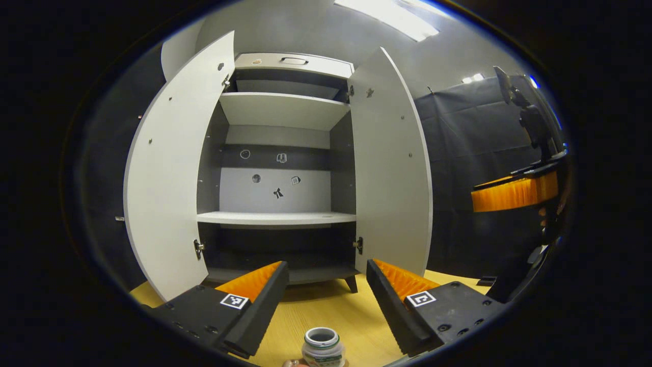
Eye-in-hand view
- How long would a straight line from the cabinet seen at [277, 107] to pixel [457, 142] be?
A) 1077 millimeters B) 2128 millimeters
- A
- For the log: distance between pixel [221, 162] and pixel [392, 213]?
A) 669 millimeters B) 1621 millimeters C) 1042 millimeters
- A
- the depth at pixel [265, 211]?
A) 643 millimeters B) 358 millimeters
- A
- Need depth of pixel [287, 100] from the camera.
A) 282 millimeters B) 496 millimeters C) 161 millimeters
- B
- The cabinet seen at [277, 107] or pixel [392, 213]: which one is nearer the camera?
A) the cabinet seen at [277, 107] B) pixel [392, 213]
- B
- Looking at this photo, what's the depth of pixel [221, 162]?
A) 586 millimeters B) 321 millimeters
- A
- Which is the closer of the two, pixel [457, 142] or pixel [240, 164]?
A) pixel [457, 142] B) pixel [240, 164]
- B
